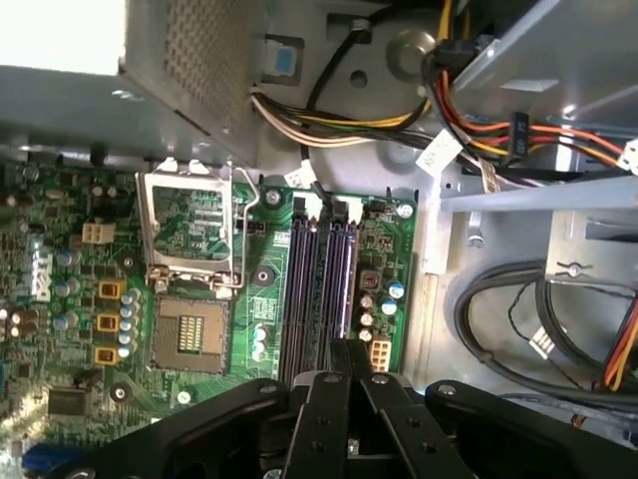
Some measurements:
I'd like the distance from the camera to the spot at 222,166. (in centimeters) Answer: Approximately 18.9 cm.
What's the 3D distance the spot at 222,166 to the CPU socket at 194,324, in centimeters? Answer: Approximately 9.1 cm.
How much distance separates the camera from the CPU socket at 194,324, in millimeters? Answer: Approximately 219 mm.
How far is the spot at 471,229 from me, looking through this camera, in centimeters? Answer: Approximately 21.0 cm.
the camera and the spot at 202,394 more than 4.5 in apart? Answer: Yes.
